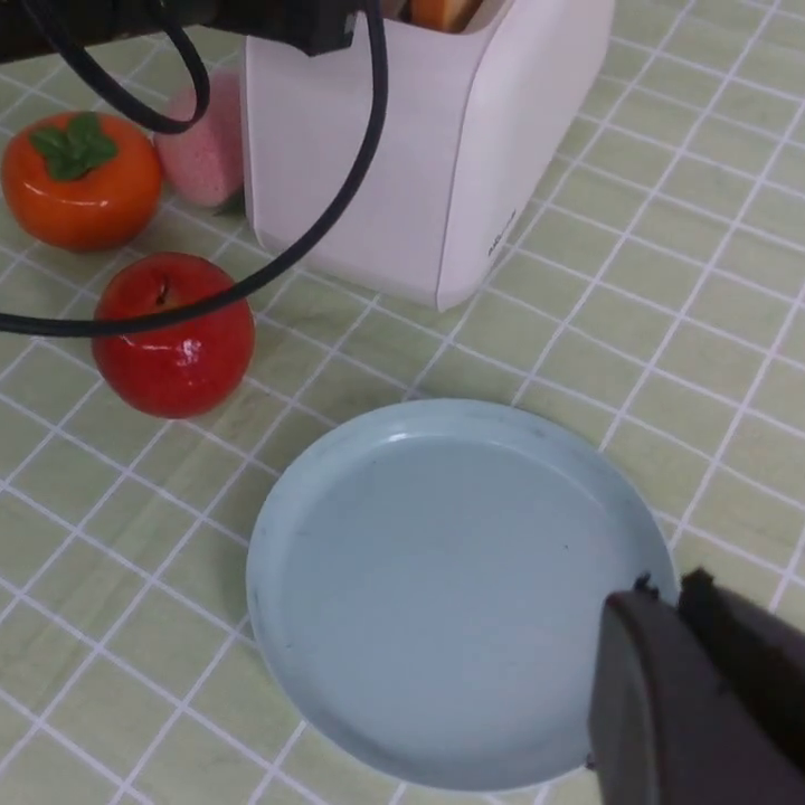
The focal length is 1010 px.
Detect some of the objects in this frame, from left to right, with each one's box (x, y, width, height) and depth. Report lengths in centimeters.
1. red apple: [92, 253, 163, 166], 48.3 cm
2. pink fruit: [154, 70, 91, 138], 56.1 cm
3. white toaster: [242, 0, 373, 310], 42.9 cm
4. light blue plate: [247, 400, 432, 392], 46.8 cm

